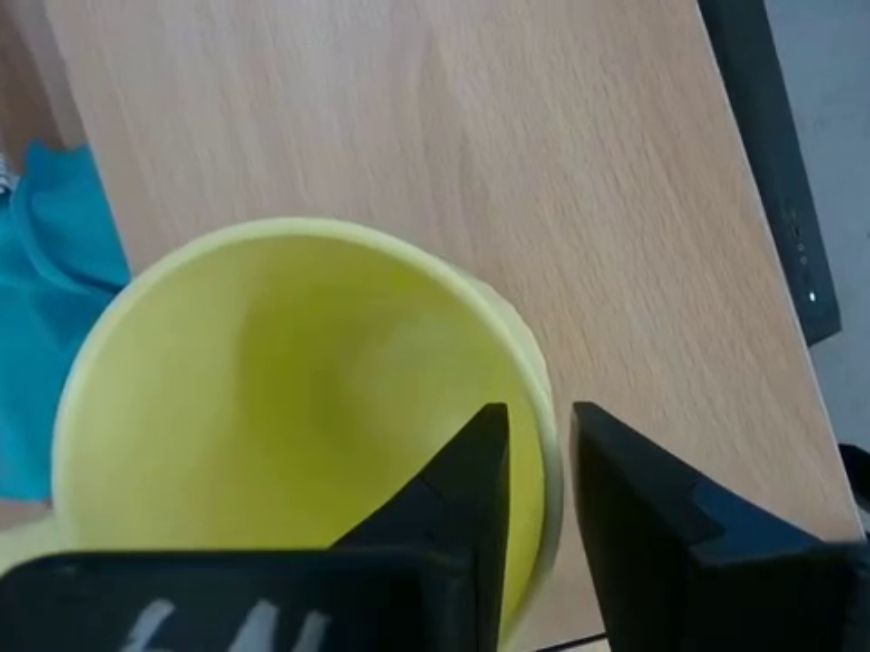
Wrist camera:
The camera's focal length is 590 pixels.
Query: The gripper must shift which way to line up with the cloth near <17, 252>, left or right? Answer in a sentence.
Result: For alignment with the cloth near <17, 252>, the direction of travel is left.
Query: What's the left-right separation from the fingertips to the yellow mug near <299, 354>? Answer in a sentence.
Result: The arm's lateral step to align the jaws with the yellow mug near <299, 354> is 5.6 cm left.
